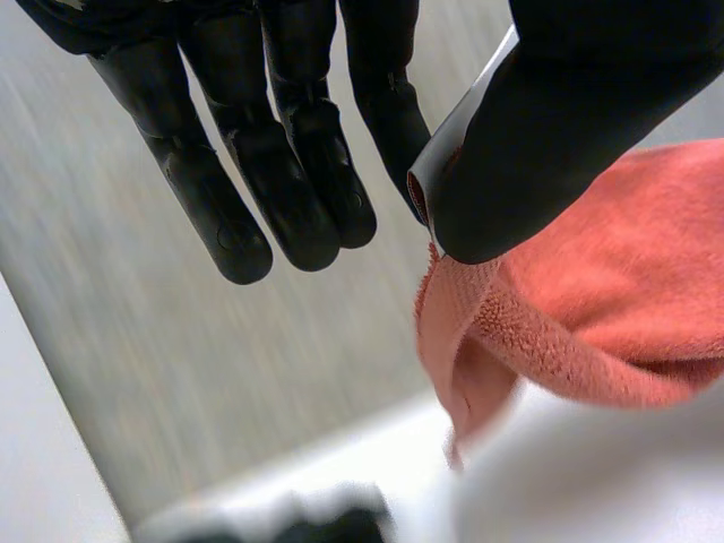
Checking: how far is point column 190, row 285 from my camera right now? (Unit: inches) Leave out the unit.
22.5

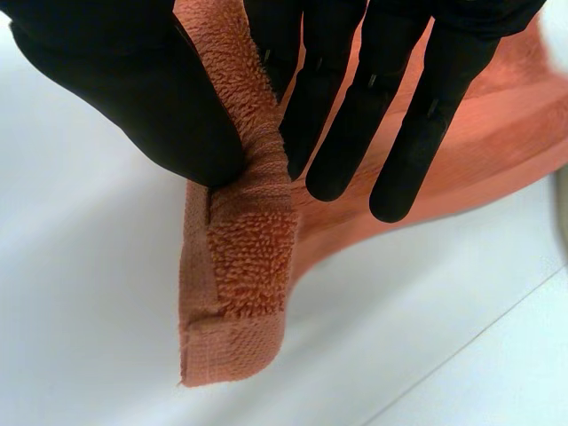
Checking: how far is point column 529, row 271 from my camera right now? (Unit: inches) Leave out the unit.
9.8

